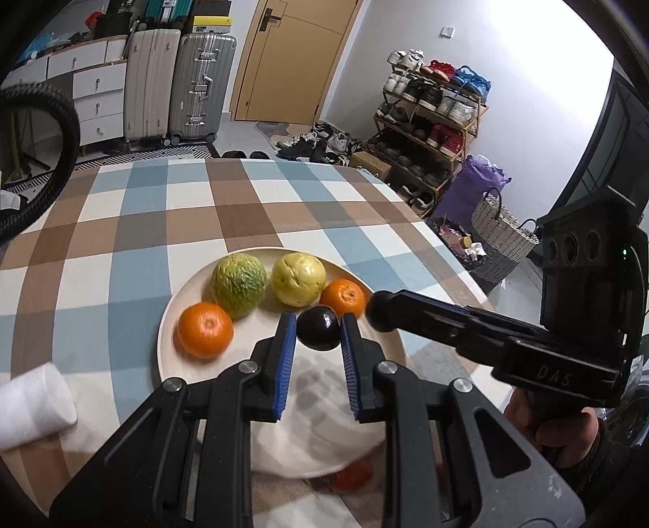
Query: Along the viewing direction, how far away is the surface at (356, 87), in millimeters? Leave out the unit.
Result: 1871
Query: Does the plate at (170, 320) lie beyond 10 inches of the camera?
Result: no
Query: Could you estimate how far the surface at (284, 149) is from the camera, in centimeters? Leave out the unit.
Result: 150.0
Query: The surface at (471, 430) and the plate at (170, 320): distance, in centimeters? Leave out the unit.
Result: 18.5
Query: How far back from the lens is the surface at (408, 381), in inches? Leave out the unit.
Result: 2.8
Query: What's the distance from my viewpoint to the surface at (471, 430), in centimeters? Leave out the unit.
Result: 4.4
